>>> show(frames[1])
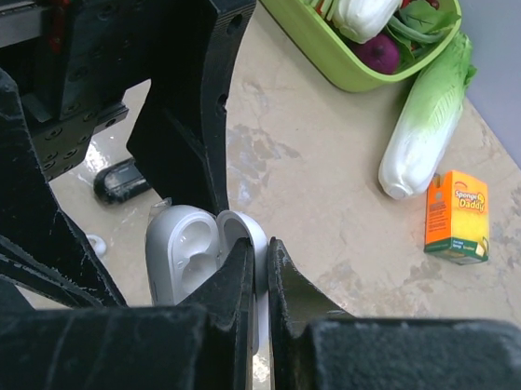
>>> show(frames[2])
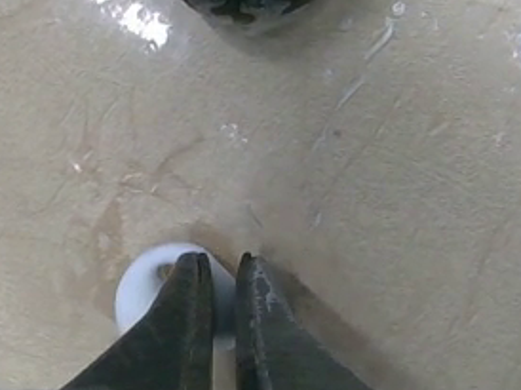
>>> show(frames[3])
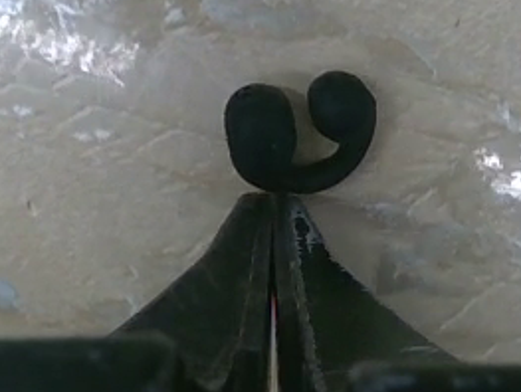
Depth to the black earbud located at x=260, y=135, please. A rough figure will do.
Estimated at 14 cm.

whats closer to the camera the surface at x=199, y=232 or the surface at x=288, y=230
The surface at x=288, y=230 is the nearer one.

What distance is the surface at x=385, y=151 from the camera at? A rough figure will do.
I'd say 15 cm.

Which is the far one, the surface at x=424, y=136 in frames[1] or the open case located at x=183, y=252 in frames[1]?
Looks like the surface at x=424, y=136 in frames[1].

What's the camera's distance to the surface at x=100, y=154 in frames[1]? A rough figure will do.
Around 39 cm.

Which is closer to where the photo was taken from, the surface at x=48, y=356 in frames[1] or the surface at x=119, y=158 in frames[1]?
That's the surface at x=48, y=356 in frames[1].

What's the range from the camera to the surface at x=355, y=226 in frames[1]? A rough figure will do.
49 cm.

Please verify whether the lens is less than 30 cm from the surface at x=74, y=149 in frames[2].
Yes

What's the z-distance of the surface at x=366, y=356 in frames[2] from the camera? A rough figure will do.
It's about 15 cm away.

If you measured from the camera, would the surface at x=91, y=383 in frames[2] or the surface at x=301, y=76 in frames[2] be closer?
The surface at x=91, y=383 in frames[2] is closest.

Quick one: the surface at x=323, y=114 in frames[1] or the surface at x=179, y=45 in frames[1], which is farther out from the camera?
The surface at x=323, y=114 in frames[1] is further away.

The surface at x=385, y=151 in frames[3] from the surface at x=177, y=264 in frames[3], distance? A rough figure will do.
Roughly 5 cm.

